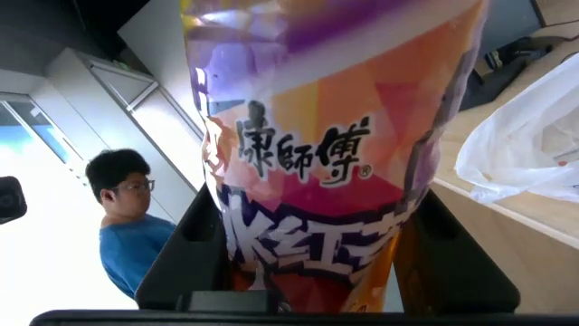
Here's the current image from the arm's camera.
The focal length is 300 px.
Operator: I want the one farther from the camera, the spot at pixel (443, 256) or the spot at pixel (409, 34).
Robot: Of the pair the spot at pixel (443, 256) and the spot at pixel (409, 34), the one farther out is the spot at pixel (443, 256).
Operator: Please give distance of the spot at pixel (440, 73) from the spot at pixel (443, 256). Round it.
Robot: Going straight from the spot at pixel (440, 73) to the spot at pixel (443, 256) covers 5 centimeters.
Operator: From this vantage point, how far off is the spot at pixel (440, 73)? Round it.
Robot: The distance from the camera to the spot at pixel (440, 73) is 6 centimeters.
Operator: What depth does the camera see the spot at pixel (361, 280) at? Round it.
Robot: The z-distance from the camera to the spot at pixel (361, 280) is 8 centimeters.
Operator: How far back from the lens is the spot at pixel (242, 270)? Round it.
Robot: Seen from the camera, the spot at pixel (242, 270) lies at a depth of 8 centimeters.
Operator: If I'm looking through this camera, how far away is the spot at pixel (308, 177)? Round it.
Robot: The spot at pixel (308, 177) sits 6 centimeters from the camera.
Operator: How far does the spot at pixel (361, 280) sit from the spot at pixel (308, 177)? Round it.
Robot: The direct distance between the spot at pixel (308, 177) and the spot at pixel (361, 280) works out to 4 centimeters.
Operator: Could you estimate how far the spot at pixel (264, 271) is from the camera? Round it.
Robot: The spot at pixel (264, 271) appears at a camera distance of 8 centimeters.
